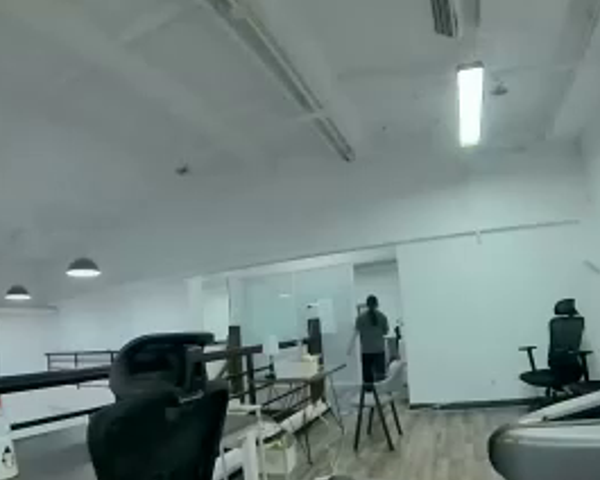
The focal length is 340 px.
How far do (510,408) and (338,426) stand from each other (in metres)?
2.02

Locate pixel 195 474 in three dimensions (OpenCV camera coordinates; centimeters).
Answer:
(-34.6, 71.5, 89.4)

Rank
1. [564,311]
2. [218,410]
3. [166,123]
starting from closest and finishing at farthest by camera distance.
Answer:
[218,410] → [564,311] → [166,123]

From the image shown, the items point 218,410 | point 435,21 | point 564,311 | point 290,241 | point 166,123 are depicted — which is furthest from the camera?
point 290,241

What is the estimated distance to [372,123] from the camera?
3.90 metres

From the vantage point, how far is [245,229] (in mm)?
4713

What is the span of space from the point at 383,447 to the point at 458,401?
1396 millimetres

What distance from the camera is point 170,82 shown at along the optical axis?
3098 mm

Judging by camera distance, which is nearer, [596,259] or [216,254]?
[596,259]

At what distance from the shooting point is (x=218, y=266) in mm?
4726

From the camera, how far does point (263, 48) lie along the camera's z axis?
8.776 feet

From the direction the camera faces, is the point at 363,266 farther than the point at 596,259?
Yes

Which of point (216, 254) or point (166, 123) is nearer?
point (166, 123)

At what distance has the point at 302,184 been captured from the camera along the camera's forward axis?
4571 mm

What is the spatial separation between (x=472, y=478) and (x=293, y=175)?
3.98 m

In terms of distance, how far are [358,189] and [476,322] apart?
2178mm

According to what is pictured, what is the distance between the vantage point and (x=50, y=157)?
3.71 meters

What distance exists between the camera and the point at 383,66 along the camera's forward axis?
3.01m

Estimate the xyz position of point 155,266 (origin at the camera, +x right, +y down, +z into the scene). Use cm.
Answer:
(-219.2, 34.4, 503.1)

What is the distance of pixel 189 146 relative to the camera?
13.367 ft

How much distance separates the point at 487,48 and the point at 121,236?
5413mm

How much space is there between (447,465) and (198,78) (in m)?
3.96

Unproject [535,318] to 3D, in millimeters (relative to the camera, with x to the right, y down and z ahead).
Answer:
(2663, 803, 3259)
